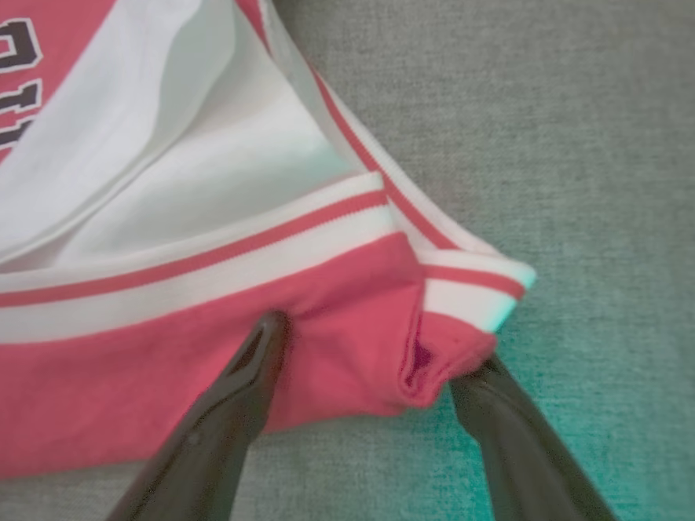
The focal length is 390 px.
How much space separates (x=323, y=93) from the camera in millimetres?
116

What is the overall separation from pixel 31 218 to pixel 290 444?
9.0 centimetres

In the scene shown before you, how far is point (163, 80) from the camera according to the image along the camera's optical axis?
0.301 ft

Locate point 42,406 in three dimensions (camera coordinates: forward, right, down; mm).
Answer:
(102, -82, 39)

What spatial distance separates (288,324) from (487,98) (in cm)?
8.3

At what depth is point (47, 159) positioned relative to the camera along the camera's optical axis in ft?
0.35

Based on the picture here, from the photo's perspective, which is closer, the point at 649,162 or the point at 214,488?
the point at 214,488

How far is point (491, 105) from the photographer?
0.11m

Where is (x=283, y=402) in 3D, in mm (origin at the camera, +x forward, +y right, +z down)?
(96, -16, 36)

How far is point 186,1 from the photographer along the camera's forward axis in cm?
9.1

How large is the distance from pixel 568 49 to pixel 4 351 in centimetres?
17.8

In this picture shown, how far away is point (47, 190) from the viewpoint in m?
0.10

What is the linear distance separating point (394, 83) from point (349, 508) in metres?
0.12

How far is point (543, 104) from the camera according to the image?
108mm

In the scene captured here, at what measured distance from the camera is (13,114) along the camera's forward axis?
138 mm

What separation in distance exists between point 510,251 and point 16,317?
132 millimetres

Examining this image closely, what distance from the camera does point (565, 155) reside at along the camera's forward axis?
10.4 cm

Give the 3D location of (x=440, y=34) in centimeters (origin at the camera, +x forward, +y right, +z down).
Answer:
(12.0, 2.8, -6.8)

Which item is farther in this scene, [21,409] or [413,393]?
[21,409]

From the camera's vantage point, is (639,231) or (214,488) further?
(639,231)

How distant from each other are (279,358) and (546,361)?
6.5cm
